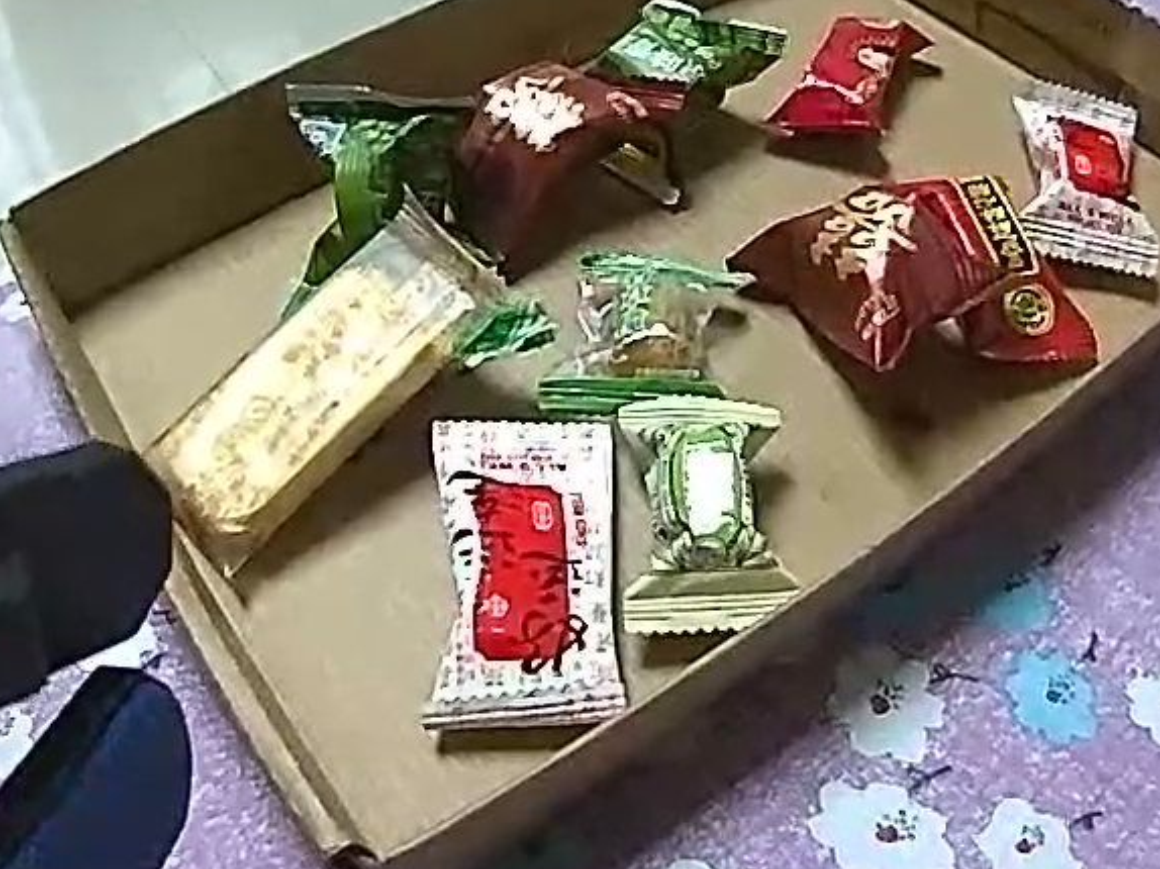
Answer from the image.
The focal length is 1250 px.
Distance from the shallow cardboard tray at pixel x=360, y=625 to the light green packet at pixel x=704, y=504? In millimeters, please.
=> ~77 mm
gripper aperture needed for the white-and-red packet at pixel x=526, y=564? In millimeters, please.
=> ~33 mm
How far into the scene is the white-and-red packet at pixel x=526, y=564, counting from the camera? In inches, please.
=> ~10 in
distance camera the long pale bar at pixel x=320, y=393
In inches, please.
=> ~10 in
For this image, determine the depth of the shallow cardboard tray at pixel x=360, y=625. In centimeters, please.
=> ~25 cm
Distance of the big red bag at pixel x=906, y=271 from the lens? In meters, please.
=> ~0.28 m
